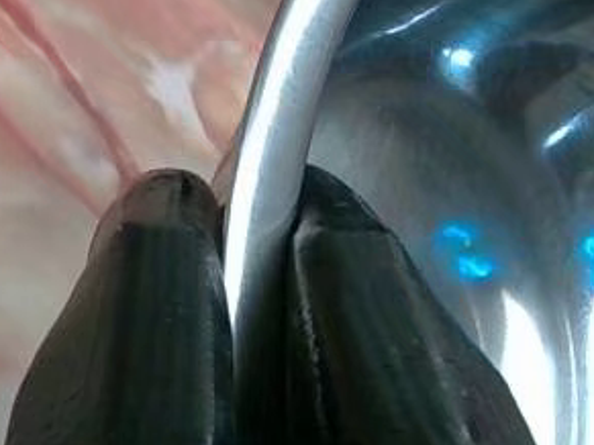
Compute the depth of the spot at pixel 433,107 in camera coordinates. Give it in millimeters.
Around 169 mm.
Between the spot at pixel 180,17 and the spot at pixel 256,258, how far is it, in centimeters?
Around 31.6 cm, point to point.
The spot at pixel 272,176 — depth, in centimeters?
It's 8.0 cm away.
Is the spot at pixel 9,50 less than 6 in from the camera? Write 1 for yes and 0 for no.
0
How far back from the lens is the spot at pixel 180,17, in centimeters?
Roughly 37.5 cm from the viewpoint.
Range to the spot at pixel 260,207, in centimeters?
Close to 7.9 cm.
